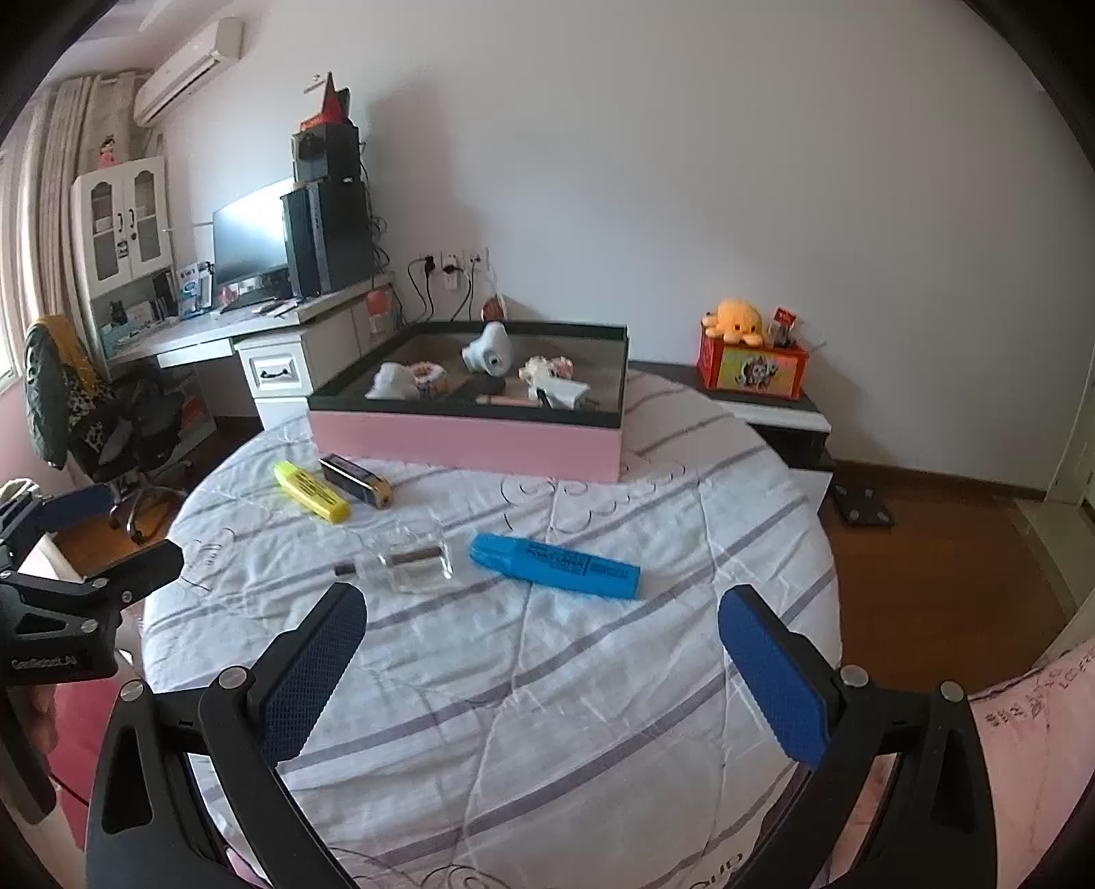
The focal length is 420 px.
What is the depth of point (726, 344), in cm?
109.7
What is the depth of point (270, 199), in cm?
108.2
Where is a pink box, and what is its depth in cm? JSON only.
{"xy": [473, 438], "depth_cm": 32.0}
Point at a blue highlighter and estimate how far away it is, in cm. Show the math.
Location: (554, 567)
Edge pixels: (549, 588), (559, 547)
Size in the image = sqrt((559 - 549)^2 + (588 - 547)^2) = 42 px
Actual size ≈ 2.4 cm
Depth = focal length * actual size / size in the image = 420 * 2.4 / 42 = 24.0 cm
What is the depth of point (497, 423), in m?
0.309
